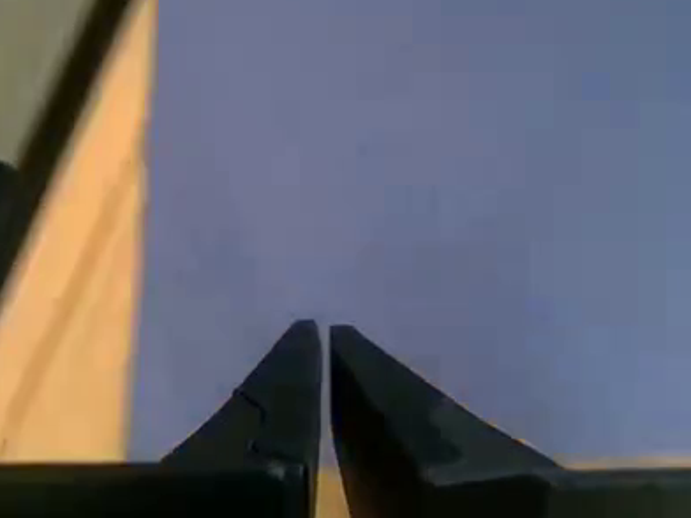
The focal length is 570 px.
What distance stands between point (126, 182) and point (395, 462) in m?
0.13

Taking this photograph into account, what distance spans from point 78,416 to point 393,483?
0.352 ft

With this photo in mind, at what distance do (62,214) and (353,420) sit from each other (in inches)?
4.95

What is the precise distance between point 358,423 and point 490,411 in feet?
0.22

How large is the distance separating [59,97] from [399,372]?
0.16 metres

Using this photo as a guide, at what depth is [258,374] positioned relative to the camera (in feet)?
0.26

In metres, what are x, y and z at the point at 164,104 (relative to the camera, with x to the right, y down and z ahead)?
(-0.057, -0.048, 0.172)

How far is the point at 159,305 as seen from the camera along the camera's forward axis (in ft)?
0.49

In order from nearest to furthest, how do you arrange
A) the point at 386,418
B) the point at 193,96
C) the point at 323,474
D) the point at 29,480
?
the point at 29,480 < the point at 386,418 < the point at 323,474 < the point at 193,96

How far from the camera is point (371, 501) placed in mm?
76

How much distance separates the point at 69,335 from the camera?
0.15 metres

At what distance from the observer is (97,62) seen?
0.604ft

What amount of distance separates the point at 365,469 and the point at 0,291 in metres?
0.14

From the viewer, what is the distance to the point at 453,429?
0.222 ft

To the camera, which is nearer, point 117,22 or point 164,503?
point 164,503

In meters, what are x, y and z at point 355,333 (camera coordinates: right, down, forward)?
(0.001, 0.013, 0.101)

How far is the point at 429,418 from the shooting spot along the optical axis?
0.229ft

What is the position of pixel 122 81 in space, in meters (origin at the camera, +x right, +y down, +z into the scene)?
(-0.073, -0.058, 0.178)

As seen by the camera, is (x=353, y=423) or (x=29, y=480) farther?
(x=353, y=423)

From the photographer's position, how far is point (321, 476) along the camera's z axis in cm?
12.6

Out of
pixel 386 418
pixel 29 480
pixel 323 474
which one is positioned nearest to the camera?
pixel 29 480

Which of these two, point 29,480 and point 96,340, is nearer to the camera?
point 29,480

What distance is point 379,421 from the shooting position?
0.07m
